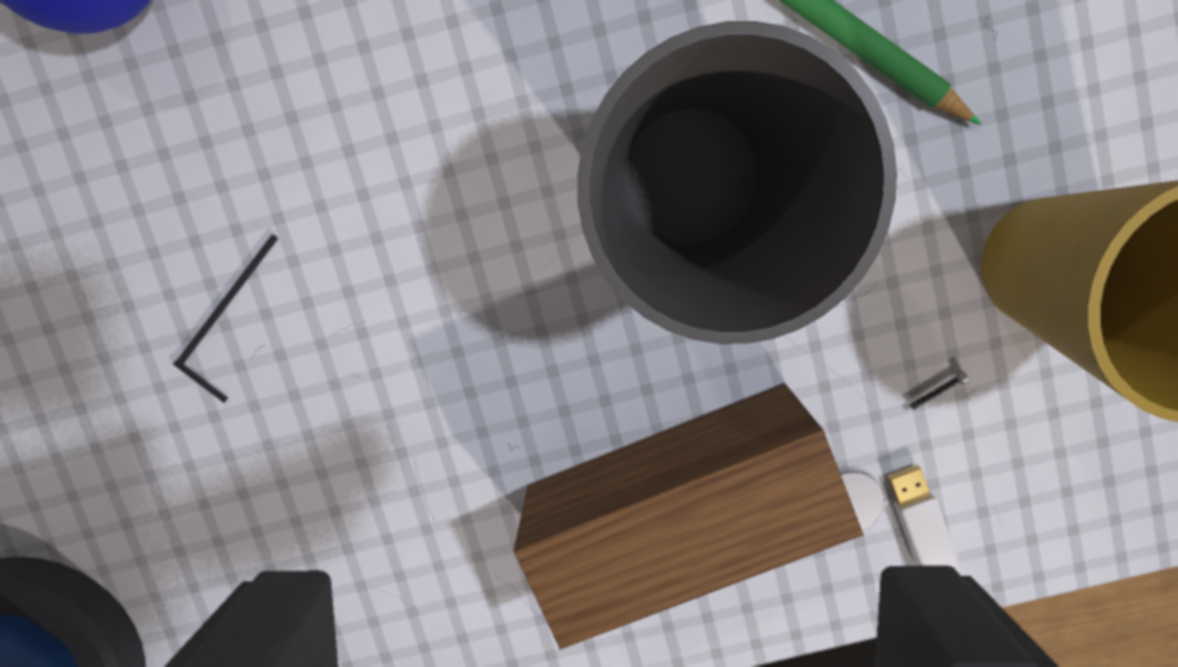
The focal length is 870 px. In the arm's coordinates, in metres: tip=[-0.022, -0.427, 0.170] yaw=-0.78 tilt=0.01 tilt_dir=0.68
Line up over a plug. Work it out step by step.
Plug: pixel (923, 519)
Where the gripper would land: (600, 314)
Error right in the image ≈ 0.118 m
Error up in the image ≈ -0.077 m
Image right, in the arm's axes = (cos(yaw), sin(yaw)) = (cos(-0.78), sin(-0.78)) = (0.711, -0.703)
Image up, in the arm's axes = (-sin(yaw), cos(yaw)) = (0.703, 0.711)
Move = error right · image right + error up · image up = 0.118 · (0.711, -0.703) + (-0.077) · (0.703, 0.711) = (0.030, -0.138) m
Goal = tip + move = (-0.022, -0.427) + (0.030, -0.138) = (0.008, -0.565) m
Distance to move = √(0.030² + (-0.138)²) = 0.141 m
Lined up already (within 0.02 m)? 0.141 ≥ 0.02, so no
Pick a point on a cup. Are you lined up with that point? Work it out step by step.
Cup: pixel (736, 182)
Where the gripper would land: (600, 314)
Error right in the image ≈ 0.048 m
Error up in the image ≈ 0.047 m
Image right, in the arm's axes = (cos(yaw), sin(yaw)) = (cos(-0.78), sin(-0.78)) = (0.711, -0.703)
Image up, in the arm's axes = (-sin(yaw), cos(yaw)) = (0.703, 0.711)
Move = error right · image right + error up · image up = 0.048 · (0.711, -0.703) + 0.047 · (0.703, 0.711) = (0.067, 0.000) m
Goal = tip + move = (-0.022, -0.427) + (0.067, 0.000) = (0.045, -0.427) m
Distance to move = √(0.067² + 0.000²) = 0.067 m
Lined up (within 0.02 m)? 0.067 ≥ 0.02, so no
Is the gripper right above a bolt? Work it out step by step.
Bolt: pixel (941, 389)
Where the gripper would land: (600, 314)
Error right in the image ≈ 0.124 m
Error up in the image ≈ -0.029 m
Image right, in the arm's axes = (cos(yaw), sin(yaw)) = (cos(-0.78), sin(-0.78)) = (0.711, -0.703)
Image up, in the arm's axes = (-sin(yaw), cos(yaw)) = (0.703, 0.711)
Move = error right · image right + error up · image up = 0.124 · (0.711, -0.703) + (-0.029) · (0.703, 0.711) = (0.068, -0.108) m
Goal = tip + move = (-0.022, -0.427) + (0.068, -0.108) = (0.046, -0.535) m
Distance to move = √(0.068² + (-0.108)²) = 0.128 m
Lined up (within 0.02 m)? 0.128 ≥ 0.02, so no
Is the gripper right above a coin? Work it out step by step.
Coin: pixel (864, 496)
Where the gripper would land: (600, 314)
Error right in the image ≈ 0.099 m
Error up in the image ≈ -0.071 m
Image right, in the arm's axes = (cos(yaw), sin(yaw)) = (cos(-0.78), sin(-0.78)) = (0.711, -0.703)
Image up, in the arm's axes = (-sin(yaw), cos(yaw)) = (0.703, 0.711)
Move = error right · image right + error up · image up = 0.099 · (0.711, -0.703) + (-0.071) · (0.703, 0.711) = (0.020, -0.120) m
Goal = tip + move = (-0.022, -0.427) + (0.020, -0.120) = (-0.002, -0.547) m
Distance to move = √(0.020² + (-0.120)²) = 0.122 m
Lined up (within 0.02 m)? 0.122 ≥ 0.02, so no
